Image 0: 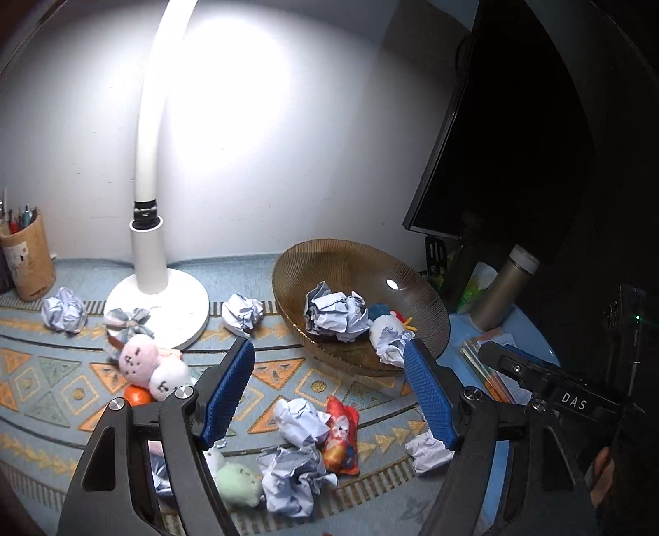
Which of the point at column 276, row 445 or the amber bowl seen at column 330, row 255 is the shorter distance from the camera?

point at column 276, row 445

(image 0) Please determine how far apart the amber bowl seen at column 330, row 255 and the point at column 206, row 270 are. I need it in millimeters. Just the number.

216

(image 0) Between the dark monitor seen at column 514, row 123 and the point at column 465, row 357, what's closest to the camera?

dark monitor seen at column 514, row 123

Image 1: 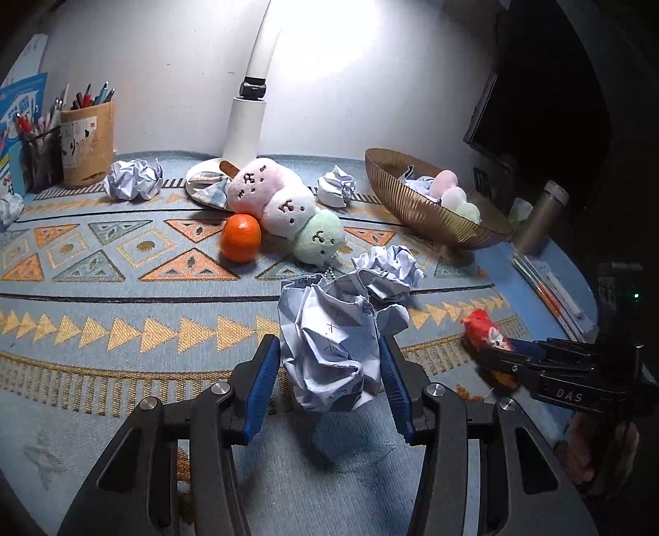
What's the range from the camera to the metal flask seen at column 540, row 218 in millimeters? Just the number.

419

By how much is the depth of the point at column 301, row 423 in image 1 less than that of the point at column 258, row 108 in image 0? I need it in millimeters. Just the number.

147

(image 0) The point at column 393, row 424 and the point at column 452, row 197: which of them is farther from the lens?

point at column 452, row 197

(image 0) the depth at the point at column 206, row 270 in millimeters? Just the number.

381

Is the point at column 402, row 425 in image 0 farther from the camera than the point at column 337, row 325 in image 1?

yes

